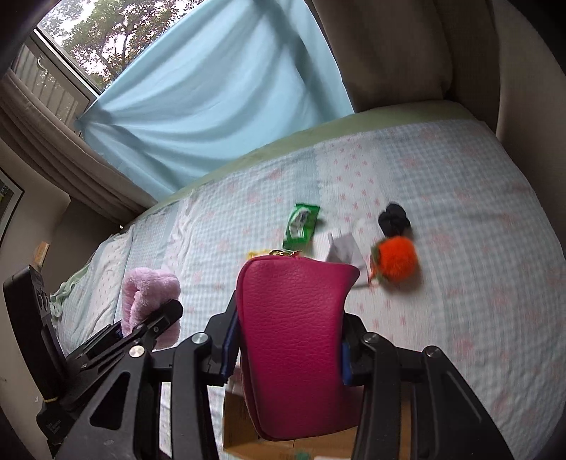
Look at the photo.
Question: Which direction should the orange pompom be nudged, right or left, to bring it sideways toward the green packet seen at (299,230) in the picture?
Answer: left

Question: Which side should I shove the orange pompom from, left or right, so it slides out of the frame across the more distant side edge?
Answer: right

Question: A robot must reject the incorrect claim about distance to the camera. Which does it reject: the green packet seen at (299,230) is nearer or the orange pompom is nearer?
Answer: the green packet is nearer

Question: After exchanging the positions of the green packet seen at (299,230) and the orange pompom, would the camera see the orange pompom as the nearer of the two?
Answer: no

